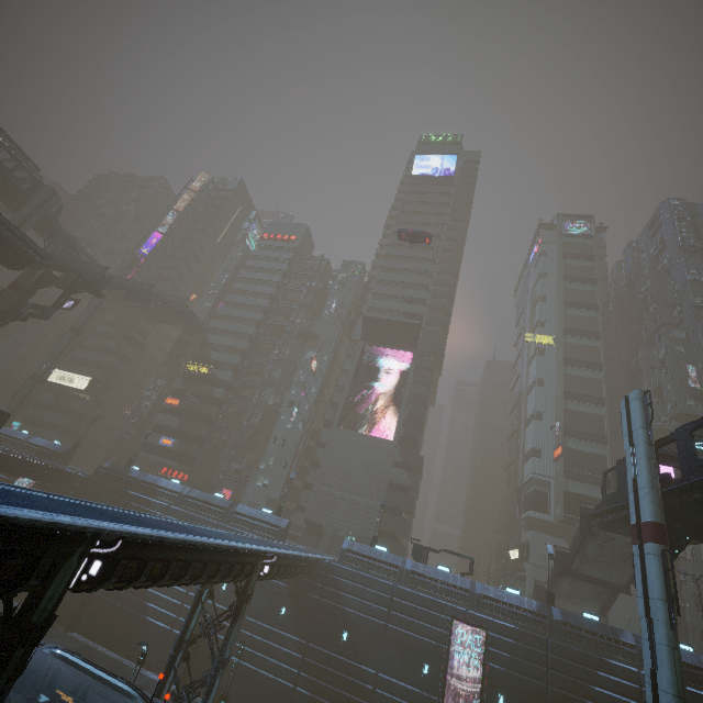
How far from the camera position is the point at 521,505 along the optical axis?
55.5 metres

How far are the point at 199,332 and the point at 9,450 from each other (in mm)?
31313

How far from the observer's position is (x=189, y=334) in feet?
210

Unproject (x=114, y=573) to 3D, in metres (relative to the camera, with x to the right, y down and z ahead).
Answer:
(-6.99, 6.57, 10.38)

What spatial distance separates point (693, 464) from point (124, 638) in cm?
4468

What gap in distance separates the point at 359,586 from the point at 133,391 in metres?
59.6

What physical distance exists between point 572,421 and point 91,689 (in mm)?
58920

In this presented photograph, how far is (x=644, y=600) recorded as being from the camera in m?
18.1

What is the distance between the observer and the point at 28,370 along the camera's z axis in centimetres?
7675

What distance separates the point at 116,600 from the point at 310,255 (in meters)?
57.5

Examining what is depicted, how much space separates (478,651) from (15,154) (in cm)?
8037

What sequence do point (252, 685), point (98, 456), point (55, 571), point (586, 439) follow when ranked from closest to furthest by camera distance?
point (55, 571), point (252, 685), point (586, 439), point (98, 456)

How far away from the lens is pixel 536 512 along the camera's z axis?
159 feet

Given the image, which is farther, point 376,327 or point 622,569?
point 376,327

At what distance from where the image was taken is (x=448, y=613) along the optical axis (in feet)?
94.0

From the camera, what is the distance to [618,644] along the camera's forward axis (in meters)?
26.7

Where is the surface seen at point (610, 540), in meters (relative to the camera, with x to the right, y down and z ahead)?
(21.34, 15.63, 29.00)

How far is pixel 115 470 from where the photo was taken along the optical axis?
40.2 metres

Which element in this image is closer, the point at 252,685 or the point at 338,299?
the point at 252,685

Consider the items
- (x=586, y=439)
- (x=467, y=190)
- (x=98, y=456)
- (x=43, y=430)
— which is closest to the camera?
(x=586, y=439)

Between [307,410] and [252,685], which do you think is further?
[307,410]

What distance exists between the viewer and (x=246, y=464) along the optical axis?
53.2 meters

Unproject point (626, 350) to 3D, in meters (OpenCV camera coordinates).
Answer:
(57.05, -0.11, 72.88)
